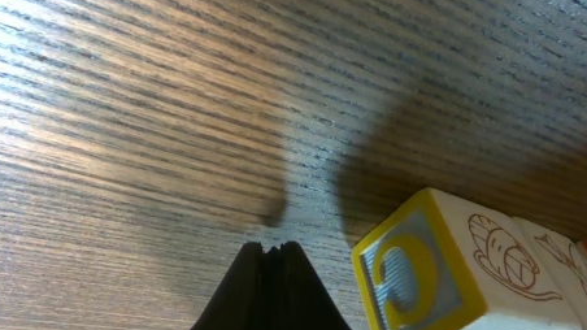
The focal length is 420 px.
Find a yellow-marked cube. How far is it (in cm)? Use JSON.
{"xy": [459, 289], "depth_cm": 7.9}
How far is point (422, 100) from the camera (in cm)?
8.2
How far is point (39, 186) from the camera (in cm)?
8.6
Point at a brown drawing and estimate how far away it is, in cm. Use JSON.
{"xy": [504, 260], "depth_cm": 8.8}
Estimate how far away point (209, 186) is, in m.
0.09
